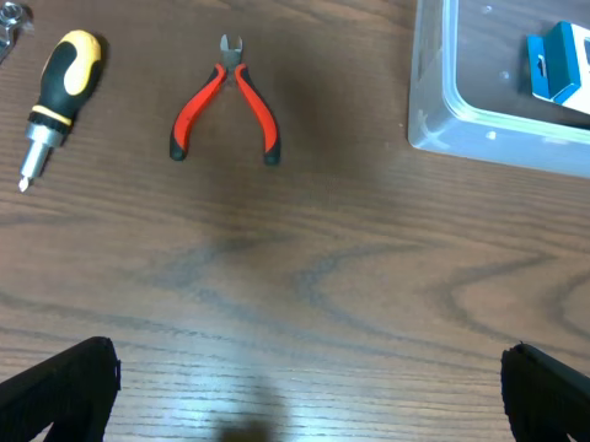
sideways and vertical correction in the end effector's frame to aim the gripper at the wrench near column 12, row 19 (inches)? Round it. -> The in-plane displacement from the gripper axis to the wrench near column 12, row 19 amounts to 9in to the left and 3in up.
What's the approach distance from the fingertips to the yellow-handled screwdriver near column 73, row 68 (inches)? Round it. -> Approximately 9in.
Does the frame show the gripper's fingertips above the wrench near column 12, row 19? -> No.
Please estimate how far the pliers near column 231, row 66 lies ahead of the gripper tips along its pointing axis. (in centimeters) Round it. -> It's 27cm.
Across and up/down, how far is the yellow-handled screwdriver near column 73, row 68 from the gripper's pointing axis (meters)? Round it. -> It's 0.17m to the left and 0.05m up in the gripper's frame.
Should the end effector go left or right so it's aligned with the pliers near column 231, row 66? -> Should be left.
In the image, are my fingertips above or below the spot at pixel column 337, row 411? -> In the image, the fingertips are above the spot at pixel column 337, row 411.
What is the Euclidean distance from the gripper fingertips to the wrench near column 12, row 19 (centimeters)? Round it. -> It's 35cm.
